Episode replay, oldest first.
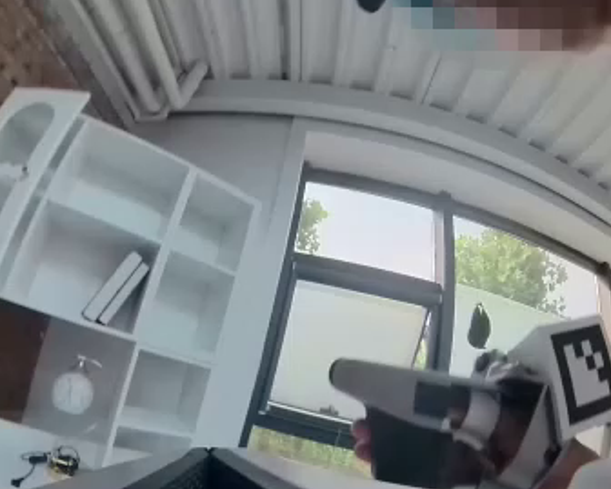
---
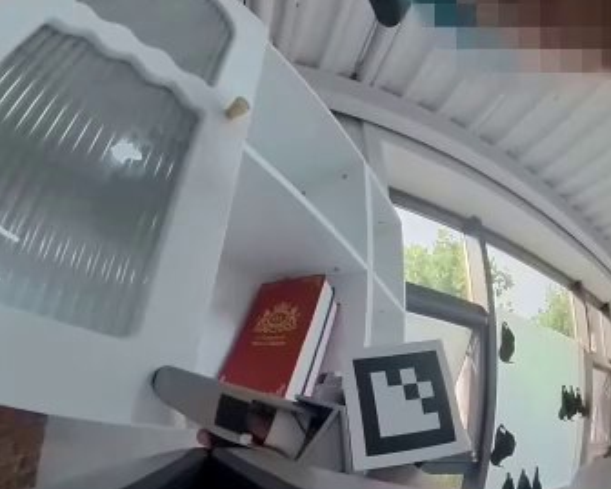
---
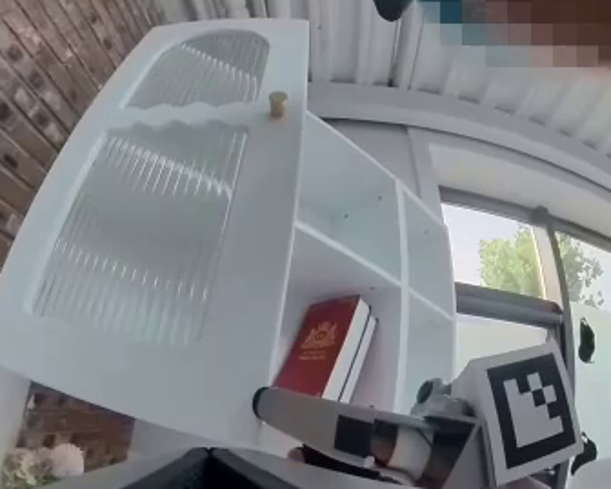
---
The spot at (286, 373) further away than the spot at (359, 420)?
Yes
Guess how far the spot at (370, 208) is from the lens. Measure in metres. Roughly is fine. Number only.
0.8
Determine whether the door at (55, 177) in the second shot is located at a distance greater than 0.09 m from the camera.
Yes
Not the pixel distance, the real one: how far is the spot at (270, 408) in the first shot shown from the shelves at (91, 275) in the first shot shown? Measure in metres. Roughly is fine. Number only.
1.1
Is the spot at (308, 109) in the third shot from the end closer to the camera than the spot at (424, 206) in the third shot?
No
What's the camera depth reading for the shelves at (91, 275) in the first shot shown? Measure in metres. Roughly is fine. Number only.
0.8
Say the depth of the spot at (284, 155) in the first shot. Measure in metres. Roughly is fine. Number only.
1.5
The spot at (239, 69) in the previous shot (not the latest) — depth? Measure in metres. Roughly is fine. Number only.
0.3
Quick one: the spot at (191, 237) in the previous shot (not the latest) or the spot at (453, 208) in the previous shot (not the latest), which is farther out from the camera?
spot at (453, 208) in the previous shot (not the latest)
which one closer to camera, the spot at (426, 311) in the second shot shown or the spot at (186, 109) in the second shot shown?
spot at (186, 109) in the second shot shown
